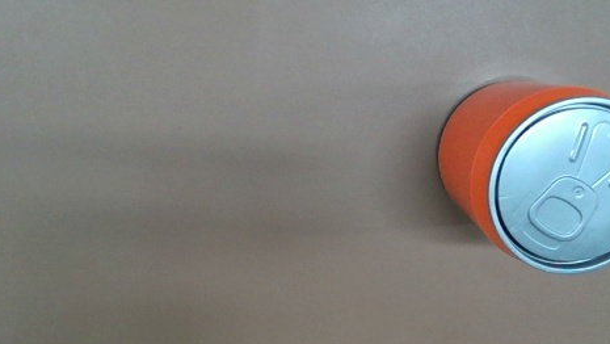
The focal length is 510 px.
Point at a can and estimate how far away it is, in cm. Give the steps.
Location: (558, 170)
Opposite edges: (508, 253), (595, 89)
Span in pixels = sqrt((595 - 508)**2 + (253 - 89)**2) = 186 px
True span ~ 16.5 cm
Depth = focal length * true span / span in pixels = 510 * 16.5 / 186 = 45.2 cm
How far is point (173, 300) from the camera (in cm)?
71.4
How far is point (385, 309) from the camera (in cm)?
71.4
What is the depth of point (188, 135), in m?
0.657
